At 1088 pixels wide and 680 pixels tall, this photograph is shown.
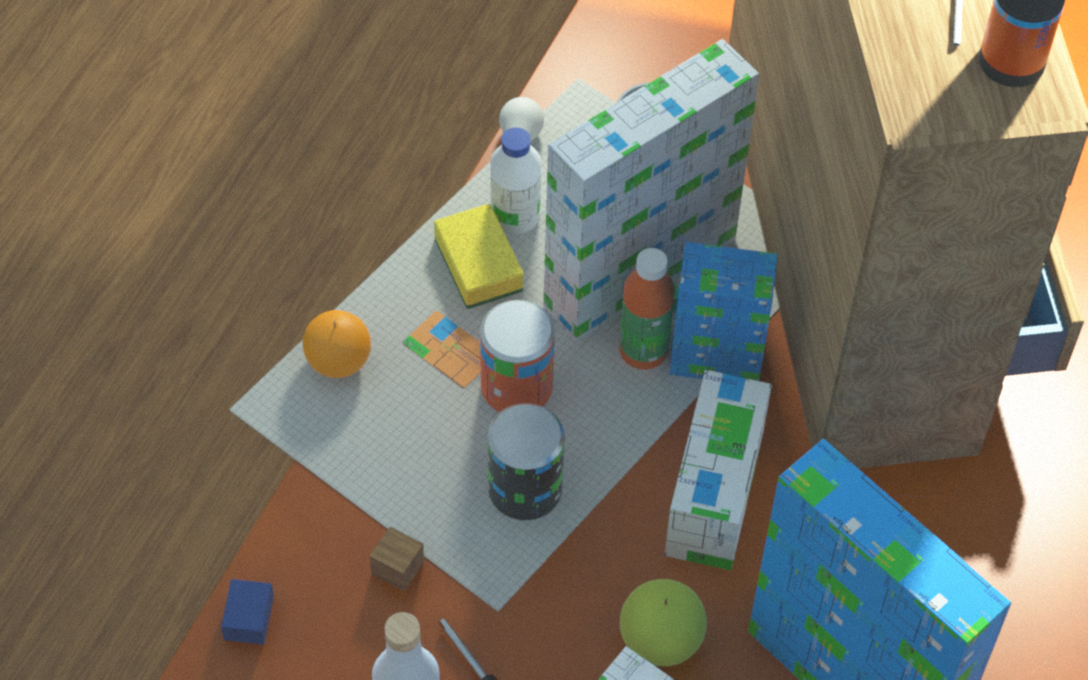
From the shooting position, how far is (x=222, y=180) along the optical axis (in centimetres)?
355.7

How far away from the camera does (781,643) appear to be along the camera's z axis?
7.429 feet

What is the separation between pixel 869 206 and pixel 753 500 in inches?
17.37

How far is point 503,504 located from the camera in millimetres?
2353

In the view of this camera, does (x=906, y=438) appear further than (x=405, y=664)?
Yes

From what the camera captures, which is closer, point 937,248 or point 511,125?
point 937,248

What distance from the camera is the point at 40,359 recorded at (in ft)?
11.092

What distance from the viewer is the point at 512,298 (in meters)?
2.516

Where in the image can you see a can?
(517,354)

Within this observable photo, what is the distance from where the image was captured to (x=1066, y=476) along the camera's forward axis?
241.1cm

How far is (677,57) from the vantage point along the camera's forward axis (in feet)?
8.860

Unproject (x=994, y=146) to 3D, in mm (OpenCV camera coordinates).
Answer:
(373, -160, 1978)

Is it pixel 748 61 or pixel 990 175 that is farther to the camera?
pixel 748 61

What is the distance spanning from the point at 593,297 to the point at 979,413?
40.5cm

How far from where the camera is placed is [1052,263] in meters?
2.308

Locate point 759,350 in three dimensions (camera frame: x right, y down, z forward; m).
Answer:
(0.217, 0.011, 2.405)

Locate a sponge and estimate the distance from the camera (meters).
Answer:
(478, 256), 2.503 meters

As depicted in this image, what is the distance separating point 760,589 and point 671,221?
0.414 m

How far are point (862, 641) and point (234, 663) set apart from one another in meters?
0.602
